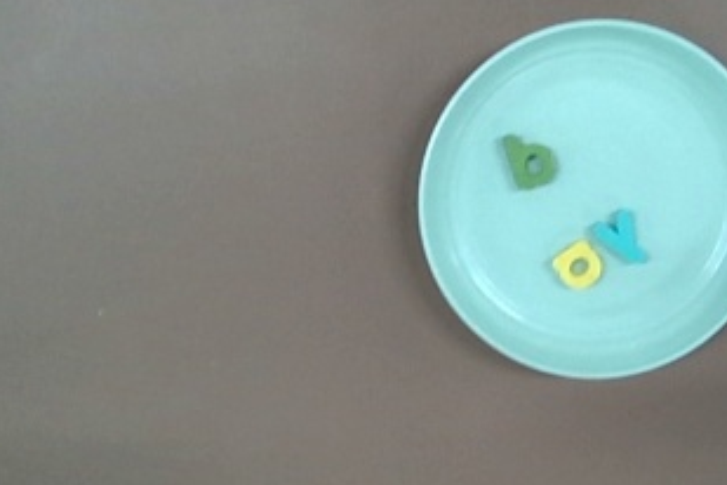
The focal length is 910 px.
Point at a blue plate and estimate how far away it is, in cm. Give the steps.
Location: (601, 189)
Opposite edges: (598, 20), (598, 377)
Apparent size = 377 − 20 = 357 px
Actual size ≈ 20.0 cm
Distance = focal length × actual size ÷ apparent size = 910 × 20.0 ÷ 357 = 51.0 cm
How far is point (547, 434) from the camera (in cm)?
55.2
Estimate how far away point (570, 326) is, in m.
0.53
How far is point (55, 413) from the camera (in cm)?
54.8
